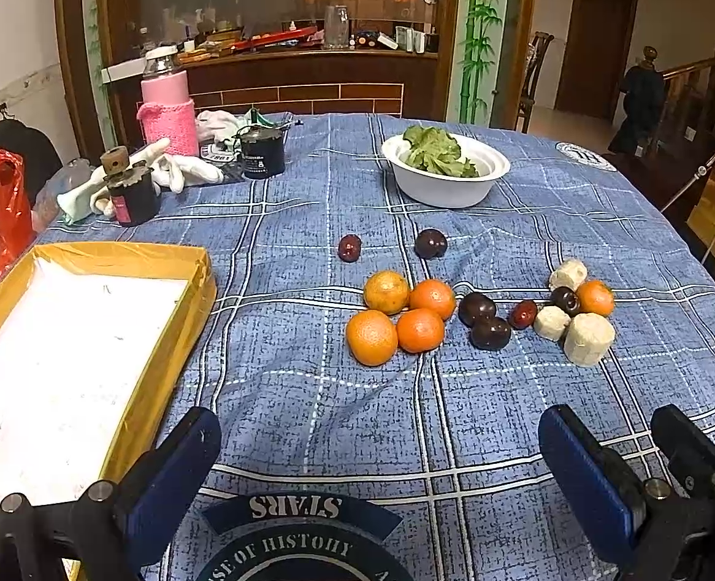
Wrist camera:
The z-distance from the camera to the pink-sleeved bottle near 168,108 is 420 mm.
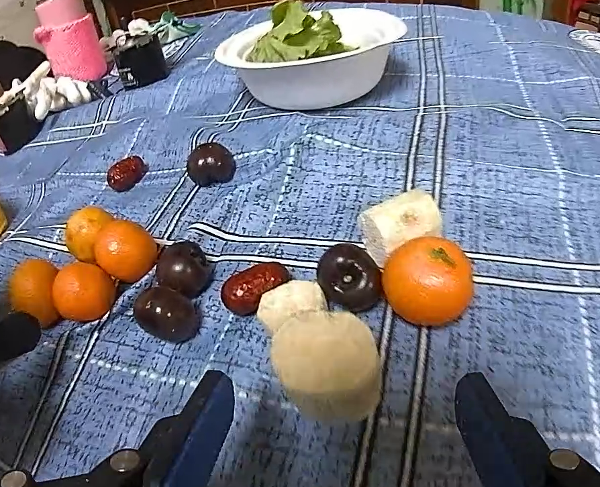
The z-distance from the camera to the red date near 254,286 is 173 mm.
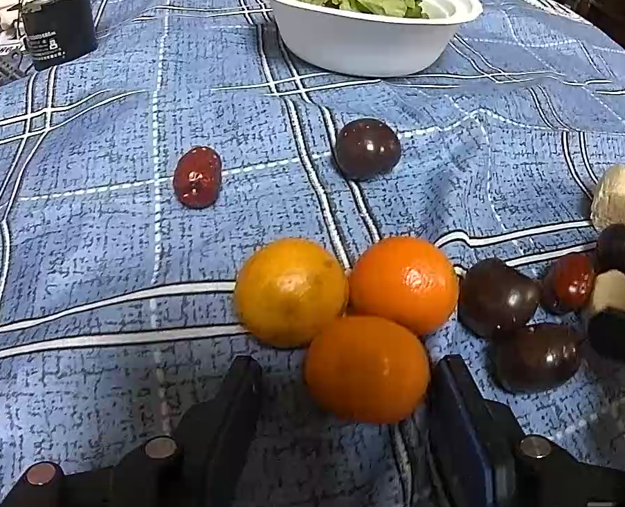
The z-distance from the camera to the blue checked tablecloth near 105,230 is 155 mm.
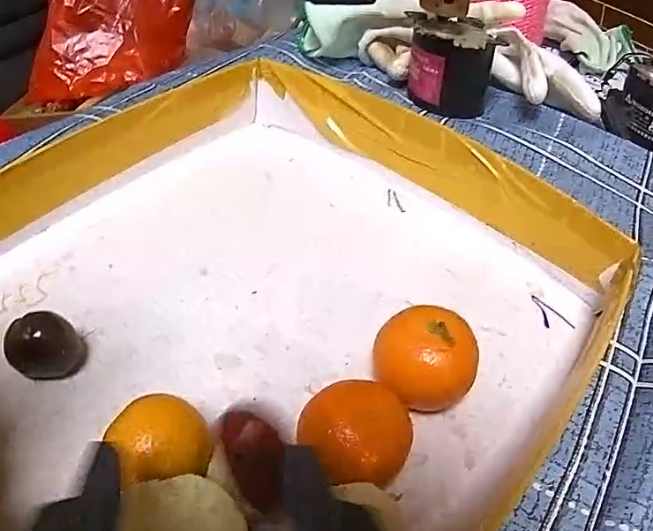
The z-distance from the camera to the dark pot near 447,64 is 328 mm.
